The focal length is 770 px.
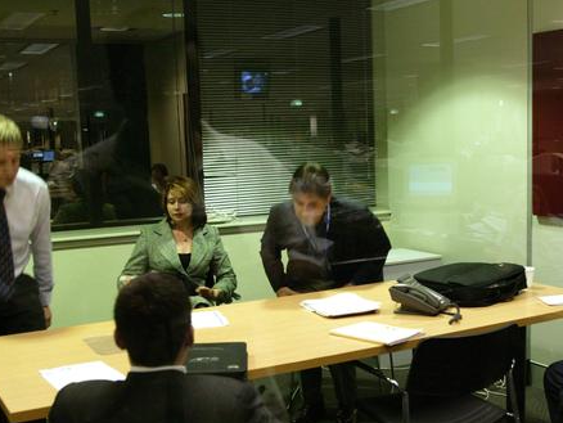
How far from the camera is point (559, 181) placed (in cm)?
429

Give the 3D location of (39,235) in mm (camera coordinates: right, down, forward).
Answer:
(-1111, 112, 3522)

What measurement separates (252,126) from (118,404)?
3620 mm

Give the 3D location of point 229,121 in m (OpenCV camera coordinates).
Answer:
(-0.34, -0.59, 5.11)

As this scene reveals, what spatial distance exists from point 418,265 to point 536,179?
99 centimetres

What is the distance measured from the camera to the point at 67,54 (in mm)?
4586

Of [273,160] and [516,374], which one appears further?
[273,160]

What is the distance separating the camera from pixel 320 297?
3.70 m

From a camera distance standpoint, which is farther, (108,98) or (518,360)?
(108,98)

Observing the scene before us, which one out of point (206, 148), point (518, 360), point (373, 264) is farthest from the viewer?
point (206, 148)

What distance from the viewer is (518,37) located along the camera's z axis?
446 cm

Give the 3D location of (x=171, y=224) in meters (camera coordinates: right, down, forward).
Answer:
(-0.58, 0.07, 4.08)

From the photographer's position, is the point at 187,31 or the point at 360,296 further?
the point at 187,31

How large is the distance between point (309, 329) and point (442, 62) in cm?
256

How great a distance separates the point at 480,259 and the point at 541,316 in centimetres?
164

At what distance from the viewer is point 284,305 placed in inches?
141

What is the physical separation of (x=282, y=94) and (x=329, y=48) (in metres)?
0.48

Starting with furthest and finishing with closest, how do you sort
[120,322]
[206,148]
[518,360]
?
[206,148] → [518,360] → [120,322]

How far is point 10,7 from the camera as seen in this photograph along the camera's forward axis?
14.6ft

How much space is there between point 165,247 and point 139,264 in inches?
6.3

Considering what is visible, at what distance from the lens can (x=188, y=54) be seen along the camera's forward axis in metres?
4.91

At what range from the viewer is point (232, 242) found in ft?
16.4

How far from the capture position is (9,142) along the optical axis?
335cm
